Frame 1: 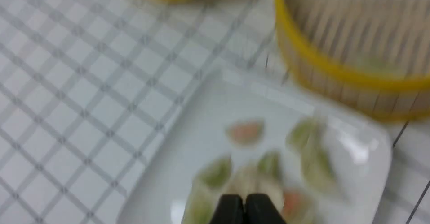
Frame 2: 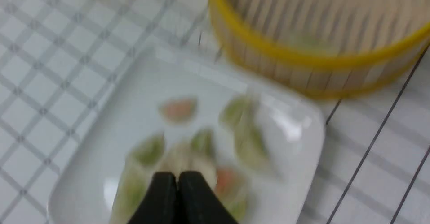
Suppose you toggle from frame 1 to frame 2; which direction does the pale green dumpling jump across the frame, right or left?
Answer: Left
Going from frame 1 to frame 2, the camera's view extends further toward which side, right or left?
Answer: Right
